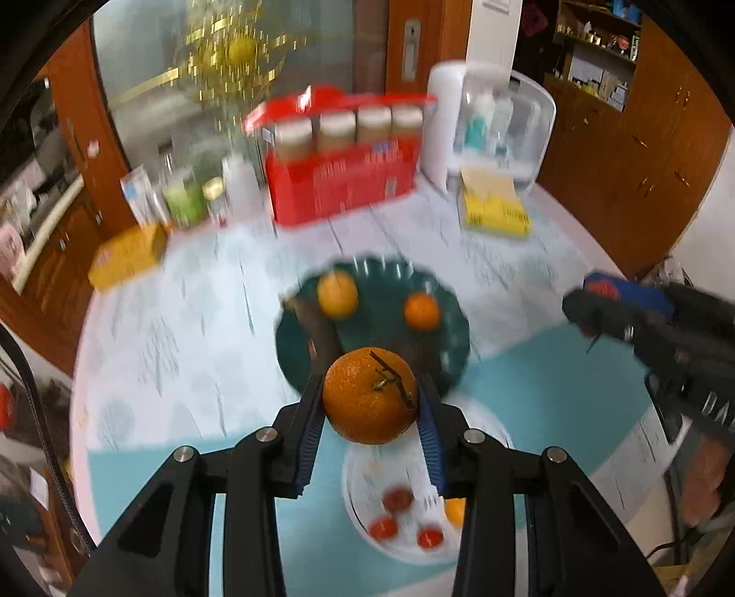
Prompt: In terms of distance from the camera, by what margin does point 176,244 exceed point 474,378 (m)? Just the number.
Response: 0.137

Prompt: In terms of distance from the camera, by what margin does point 337,85 exceed point 340,378 (m)? Just the number.
Response: 0.371

Prompt: Say the depth of point 301,83. Give it in m. Just the number.
Response: 0.437

Prompt: Estimate the distance between the camera and point 195,227. Give it in m. Just the number.
Response: 0.493

Prompt: Range to point 447,212 (m)? Just the number.
Response: 0.522

Prompt: Work out how far point 474,378 is from point 176,244. Give it in m. Just the number.
Response: 0.585

